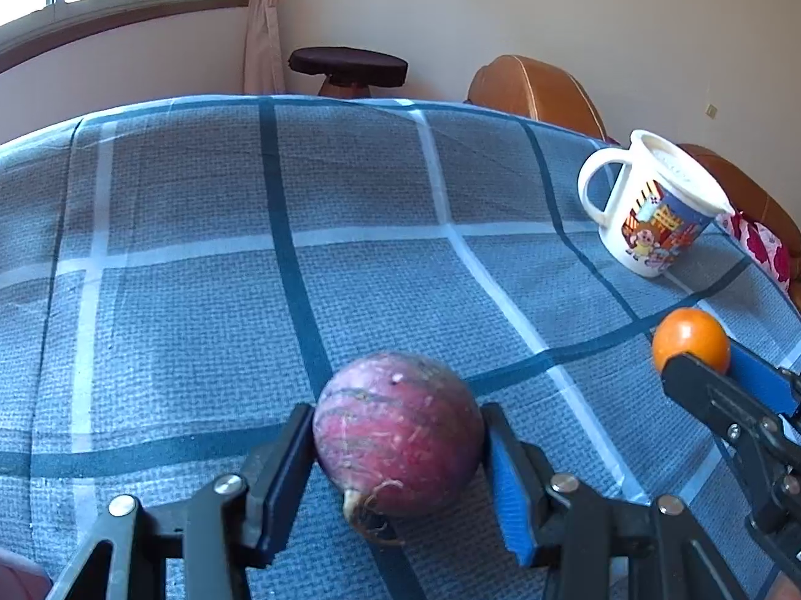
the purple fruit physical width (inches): 2
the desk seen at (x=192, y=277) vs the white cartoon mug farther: white cartoon mug
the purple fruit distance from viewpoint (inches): 4
